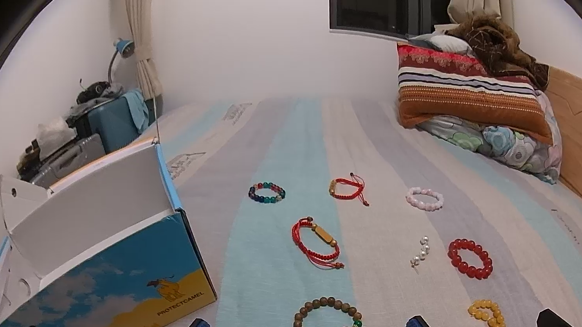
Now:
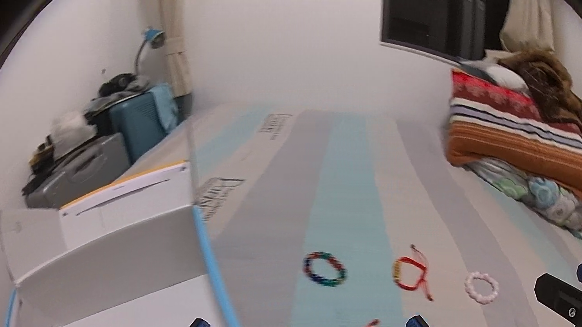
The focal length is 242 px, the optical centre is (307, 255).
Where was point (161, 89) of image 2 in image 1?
[133, 94]
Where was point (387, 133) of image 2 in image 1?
[341, 109]
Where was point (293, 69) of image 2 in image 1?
[252, 63]
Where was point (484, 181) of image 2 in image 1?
[438, 138]
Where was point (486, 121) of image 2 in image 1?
[431, 82]
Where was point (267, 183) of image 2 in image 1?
[226, 151]
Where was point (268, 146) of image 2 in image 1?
[229, 129]
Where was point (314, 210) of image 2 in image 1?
[264, 161]
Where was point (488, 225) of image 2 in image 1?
[436, 164]
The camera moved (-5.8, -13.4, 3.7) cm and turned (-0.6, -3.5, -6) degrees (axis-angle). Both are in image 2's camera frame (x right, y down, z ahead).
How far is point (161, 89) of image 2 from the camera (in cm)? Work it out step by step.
Same point in image 1: (133, 94)
Lens distortion: too large to triangulate
Depth by eye ~ 77.2 cm
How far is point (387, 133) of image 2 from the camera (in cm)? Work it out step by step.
Same point in image 1: (341, 109)
Lens distortion: too large to triangulate
Depth by eye ~ 86.6 cm
